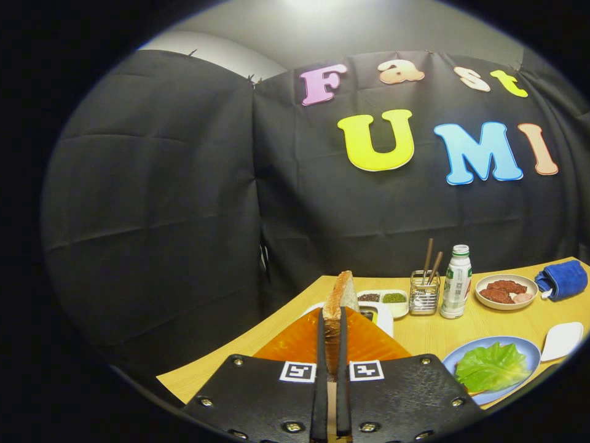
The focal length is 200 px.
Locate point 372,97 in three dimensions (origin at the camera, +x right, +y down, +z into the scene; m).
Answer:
(0.318, -0.664, 0.705)

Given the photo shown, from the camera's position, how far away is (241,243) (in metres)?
0.89

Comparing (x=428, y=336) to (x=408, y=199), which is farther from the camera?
(x=408, y=199)

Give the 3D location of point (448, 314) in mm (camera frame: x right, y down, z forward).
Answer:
(344, 250, 314)

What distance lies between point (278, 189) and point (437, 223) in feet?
2.30

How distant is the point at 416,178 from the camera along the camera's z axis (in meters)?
0.65

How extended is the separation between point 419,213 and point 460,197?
7.36 inches

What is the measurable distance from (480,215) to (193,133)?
121.9 cm

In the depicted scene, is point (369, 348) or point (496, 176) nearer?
point (369, 348)

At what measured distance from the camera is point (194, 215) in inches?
28.32

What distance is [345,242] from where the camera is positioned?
31.33 inches

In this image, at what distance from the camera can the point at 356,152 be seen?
761 millimetres

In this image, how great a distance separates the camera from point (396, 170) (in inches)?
27.05

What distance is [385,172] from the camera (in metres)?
0.71

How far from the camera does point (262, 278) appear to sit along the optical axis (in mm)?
976

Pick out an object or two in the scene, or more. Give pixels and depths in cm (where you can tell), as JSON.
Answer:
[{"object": "counter", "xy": [424, 335], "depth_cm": 29.4}, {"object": "orange toaster", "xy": [302, 341], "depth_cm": 9.2}, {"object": "blue plate", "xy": [523, 348]}]

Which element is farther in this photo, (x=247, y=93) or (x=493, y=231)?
(x=247, y=93)

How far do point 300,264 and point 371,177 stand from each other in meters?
0.54
